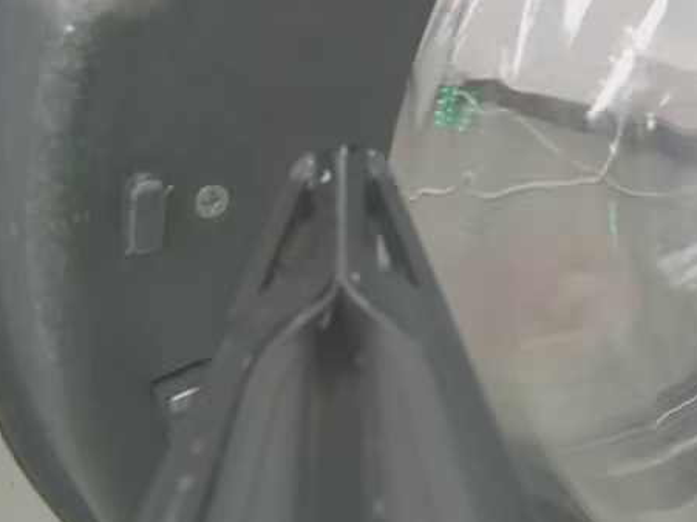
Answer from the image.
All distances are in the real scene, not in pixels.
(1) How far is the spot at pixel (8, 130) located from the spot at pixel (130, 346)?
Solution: about 46 mm
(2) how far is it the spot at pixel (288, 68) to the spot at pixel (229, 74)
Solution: about 11 mm
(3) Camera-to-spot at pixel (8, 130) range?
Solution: about 123 mm
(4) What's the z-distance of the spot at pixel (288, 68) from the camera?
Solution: about 135 mm
